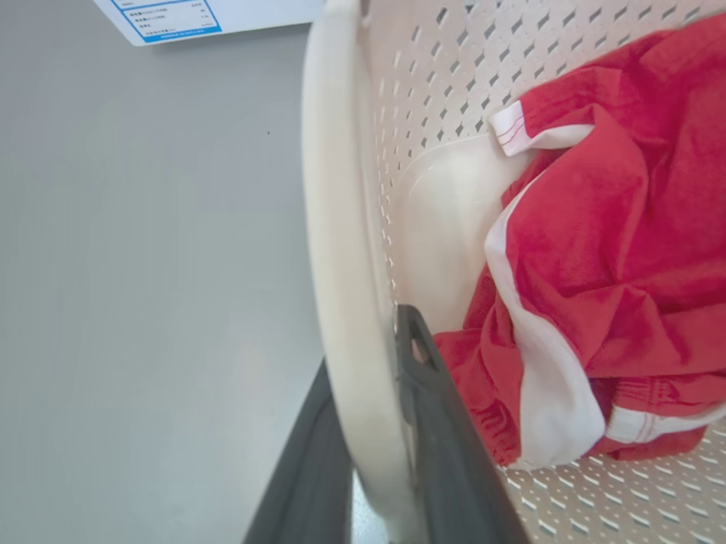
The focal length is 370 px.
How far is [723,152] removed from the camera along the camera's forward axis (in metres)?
0.147

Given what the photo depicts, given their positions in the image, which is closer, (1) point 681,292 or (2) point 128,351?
(1) point 681,292

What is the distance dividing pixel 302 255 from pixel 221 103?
0.127 meters

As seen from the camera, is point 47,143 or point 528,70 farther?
point 47,143

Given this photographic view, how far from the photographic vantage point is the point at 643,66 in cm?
16.2

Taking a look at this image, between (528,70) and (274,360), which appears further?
(274,360)

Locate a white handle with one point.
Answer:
(338,226)

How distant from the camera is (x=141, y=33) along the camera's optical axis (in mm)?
247

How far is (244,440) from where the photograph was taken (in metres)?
0.242

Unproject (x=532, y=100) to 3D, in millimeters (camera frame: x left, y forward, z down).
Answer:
(-89, 185, -90)

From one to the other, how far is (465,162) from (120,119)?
0.247 m

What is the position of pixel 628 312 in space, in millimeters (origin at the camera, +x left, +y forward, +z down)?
(-120, 159, 19)

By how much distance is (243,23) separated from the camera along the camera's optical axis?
241 millimetres

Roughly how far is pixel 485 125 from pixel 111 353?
0.909ft

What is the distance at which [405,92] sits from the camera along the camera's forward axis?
0.545ft

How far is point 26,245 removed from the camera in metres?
0.266

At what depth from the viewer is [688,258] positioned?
15.7 centimetres

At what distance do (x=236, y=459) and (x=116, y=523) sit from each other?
0.289ft
